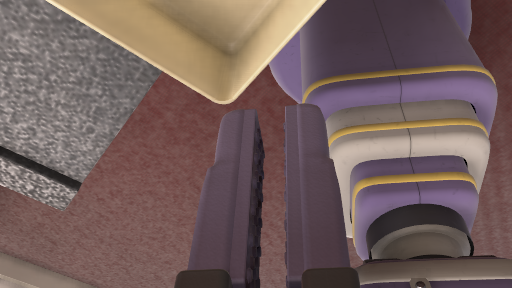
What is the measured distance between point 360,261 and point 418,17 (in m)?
1.263

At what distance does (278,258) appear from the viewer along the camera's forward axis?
1760 mm

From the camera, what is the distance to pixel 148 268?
1860 millimetres

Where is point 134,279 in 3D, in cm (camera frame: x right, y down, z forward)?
(-53.5, 59.6, 192.8)

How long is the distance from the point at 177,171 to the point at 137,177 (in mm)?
145

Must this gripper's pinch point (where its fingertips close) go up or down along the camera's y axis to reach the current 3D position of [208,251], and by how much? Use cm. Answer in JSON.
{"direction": "down", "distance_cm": 2.7}

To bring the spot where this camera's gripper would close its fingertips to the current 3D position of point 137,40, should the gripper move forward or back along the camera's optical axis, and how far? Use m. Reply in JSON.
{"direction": "forward", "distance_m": 0.114}

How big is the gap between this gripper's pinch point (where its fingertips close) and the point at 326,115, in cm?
48.0

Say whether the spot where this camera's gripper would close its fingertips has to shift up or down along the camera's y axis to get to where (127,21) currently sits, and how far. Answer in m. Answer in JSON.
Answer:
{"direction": "up", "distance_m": 0.065}

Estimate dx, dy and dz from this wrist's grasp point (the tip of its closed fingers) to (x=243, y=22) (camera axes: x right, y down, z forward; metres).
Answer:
(-0.014, -0.074, 0.155)

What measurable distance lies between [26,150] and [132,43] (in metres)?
0.202

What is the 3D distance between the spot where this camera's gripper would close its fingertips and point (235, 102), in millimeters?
1116

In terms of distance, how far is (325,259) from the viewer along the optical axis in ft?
0.278

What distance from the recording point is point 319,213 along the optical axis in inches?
3.66

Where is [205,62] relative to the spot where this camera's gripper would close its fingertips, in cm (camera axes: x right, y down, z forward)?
(-3.7, -4.6, 14.4)

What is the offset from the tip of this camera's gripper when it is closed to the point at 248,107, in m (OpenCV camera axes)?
(-0.027, -0.099, 1.118)

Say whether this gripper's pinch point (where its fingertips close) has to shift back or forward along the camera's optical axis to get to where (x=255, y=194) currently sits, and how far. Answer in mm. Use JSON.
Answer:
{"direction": "back", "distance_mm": 22}

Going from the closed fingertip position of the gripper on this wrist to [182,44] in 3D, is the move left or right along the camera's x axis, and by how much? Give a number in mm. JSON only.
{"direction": "left", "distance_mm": 51}

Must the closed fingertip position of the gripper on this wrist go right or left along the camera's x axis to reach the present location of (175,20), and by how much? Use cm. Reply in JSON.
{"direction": "left", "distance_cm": 5.7}

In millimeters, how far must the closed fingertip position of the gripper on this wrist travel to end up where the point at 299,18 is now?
114
